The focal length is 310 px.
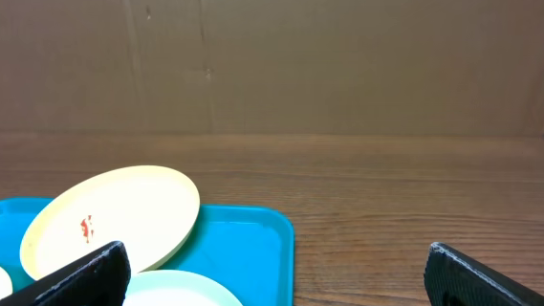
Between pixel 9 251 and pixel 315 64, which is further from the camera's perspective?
pixel 315 64

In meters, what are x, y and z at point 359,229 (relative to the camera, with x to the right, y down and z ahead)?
(0.106, 0.091, 0.372)

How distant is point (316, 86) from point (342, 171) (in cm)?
18.6

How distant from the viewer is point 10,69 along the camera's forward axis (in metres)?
0.63

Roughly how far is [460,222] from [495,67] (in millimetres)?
336

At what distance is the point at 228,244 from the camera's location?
35.3 cm

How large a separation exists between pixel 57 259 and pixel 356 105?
514 millimetres

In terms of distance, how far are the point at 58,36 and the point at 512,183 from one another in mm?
822

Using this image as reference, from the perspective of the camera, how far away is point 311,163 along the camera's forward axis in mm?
516

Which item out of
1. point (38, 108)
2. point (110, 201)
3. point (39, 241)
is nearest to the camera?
point (39, 241)

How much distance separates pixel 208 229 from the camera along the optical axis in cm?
37.4

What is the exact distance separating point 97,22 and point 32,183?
308 millimetres

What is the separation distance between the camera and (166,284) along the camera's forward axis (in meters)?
0.29

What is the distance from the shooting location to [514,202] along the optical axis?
40.7 cm

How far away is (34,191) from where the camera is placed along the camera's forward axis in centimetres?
46.1

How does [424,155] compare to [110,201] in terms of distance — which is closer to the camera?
[110,201]

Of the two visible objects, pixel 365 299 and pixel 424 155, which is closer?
pixel 365 299

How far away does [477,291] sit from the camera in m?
0.07

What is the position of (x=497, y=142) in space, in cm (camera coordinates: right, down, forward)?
(41.7, -1.9, 56.2)

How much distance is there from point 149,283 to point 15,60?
60.3 cm

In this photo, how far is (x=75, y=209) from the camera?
15.08 inches

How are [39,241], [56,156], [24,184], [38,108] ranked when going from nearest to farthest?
[39,241]
[24,184]
[56,156]
[38,108]

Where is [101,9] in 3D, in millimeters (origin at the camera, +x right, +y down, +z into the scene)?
(-313, -265, 562)
